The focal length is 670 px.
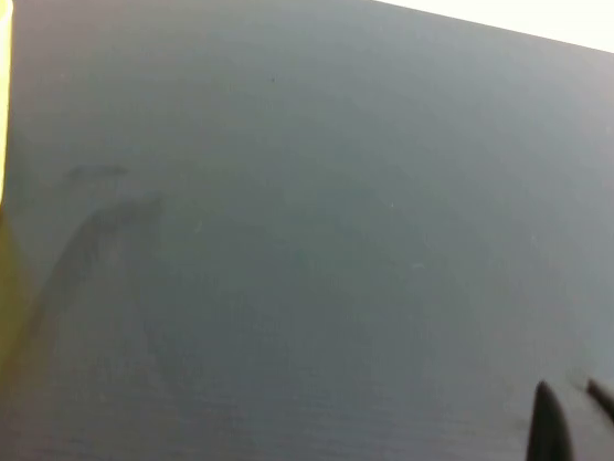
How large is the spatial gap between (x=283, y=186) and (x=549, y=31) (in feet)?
1.19

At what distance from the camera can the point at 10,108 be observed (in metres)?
0.33

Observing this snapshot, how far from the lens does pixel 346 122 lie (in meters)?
0.39

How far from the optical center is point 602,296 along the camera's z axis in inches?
12.76

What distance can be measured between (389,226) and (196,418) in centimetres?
14.3

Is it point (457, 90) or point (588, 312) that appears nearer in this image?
point (588, 312)

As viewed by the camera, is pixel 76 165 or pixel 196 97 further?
pixel 196 97

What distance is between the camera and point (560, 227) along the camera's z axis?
1.179ft

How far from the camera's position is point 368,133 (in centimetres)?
38.6

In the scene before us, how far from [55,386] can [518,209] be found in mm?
251

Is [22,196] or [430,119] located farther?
[430,119]

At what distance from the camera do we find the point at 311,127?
376 millimetres

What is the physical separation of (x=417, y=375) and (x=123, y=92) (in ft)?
0.71

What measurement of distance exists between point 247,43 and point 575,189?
221 millimetres

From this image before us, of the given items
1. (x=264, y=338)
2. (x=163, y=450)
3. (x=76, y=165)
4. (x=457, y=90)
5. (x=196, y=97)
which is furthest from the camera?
(x=457, y=90)

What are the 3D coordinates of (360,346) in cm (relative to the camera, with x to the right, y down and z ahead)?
(2.1, 4.6, 26.5)

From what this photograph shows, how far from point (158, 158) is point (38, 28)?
0.13m

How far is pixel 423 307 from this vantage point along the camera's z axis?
289mm

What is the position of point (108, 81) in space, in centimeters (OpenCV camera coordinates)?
(-10.7, -8.0, 36.3)

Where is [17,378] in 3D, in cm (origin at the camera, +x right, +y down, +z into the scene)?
(-9.5, 4.9, 22.0)

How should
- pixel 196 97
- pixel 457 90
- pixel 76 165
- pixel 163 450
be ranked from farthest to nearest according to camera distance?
pixel 457 90 > pixel 196 97 > pixel 76 165 > pixel 163 450

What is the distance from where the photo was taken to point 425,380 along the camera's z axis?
260 millimetres

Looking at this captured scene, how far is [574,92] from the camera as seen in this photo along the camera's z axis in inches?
19.52
